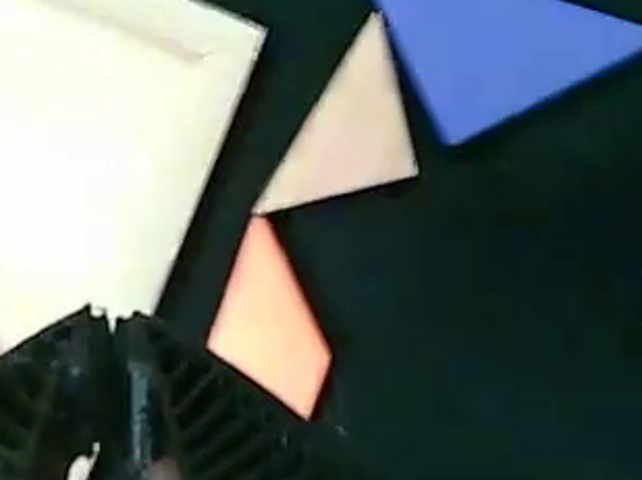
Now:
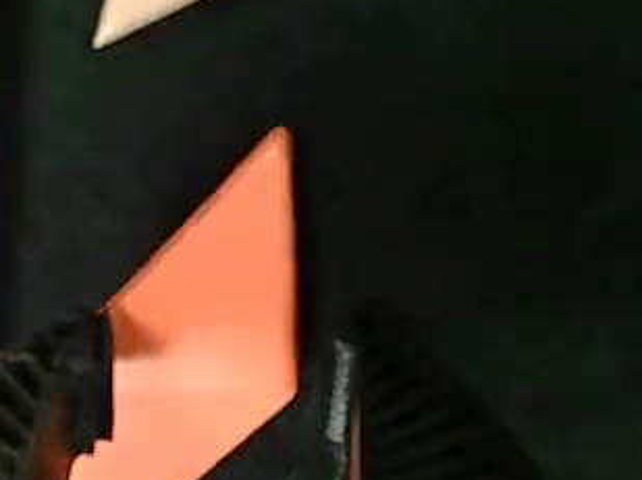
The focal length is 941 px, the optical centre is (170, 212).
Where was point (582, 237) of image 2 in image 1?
[491, 384]
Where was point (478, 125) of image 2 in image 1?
[442, 304]
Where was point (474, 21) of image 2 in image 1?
[446, 246]
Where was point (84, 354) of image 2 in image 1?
on the gripper
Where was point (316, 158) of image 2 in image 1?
[351, 306]
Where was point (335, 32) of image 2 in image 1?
[374, 237]
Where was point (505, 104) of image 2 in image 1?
[457, 295]
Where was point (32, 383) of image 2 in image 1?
on the gripper
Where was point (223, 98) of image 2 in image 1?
[308, 261]
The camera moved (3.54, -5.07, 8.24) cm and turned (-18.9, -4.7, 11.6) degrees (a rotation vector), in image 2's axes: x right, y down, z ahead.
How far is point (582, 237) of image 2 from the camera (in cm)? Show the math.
Same point in image 1: (491, 384)
Lens distortion: small
With the camera's turn undone = (491, 384) rotated by (18.9, 4.7, -11.6) degrees = (580, -6)
Parallax in y = -6 − 237 = -243 px
Pixels from centre = -6 − 212 = -218 px
Depth = (focal length × move down − pixels from centre × move ahead) / parallax = (941 × (-5.07) − (-218) × 8.24) / (-243) = (-4770.87 − (-1796.32)) / (-243) = -2974.55 / (-243) = 12.2 cm
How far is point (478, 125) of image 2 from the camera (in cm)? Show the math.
Same point in image 1: (442, 304)
Lens distortion: small
With the camera's turn undone = (442, 304) rotated by (18.9, 4.7, -11.6) degrees = (520, -80)
Parallax in y = -80 − 125 = -205 px
Pixels from centre = -80 − 212 = -292 px
Depth = (focal length × move down − pixels from centre × move ahead) / parallax = (941 × (-5.07) − (-292) × 8.24) / (-205) = (-4770.87 − (-2406.08)) / (-205) = -2364.79 / (-205) = 11.5 cm
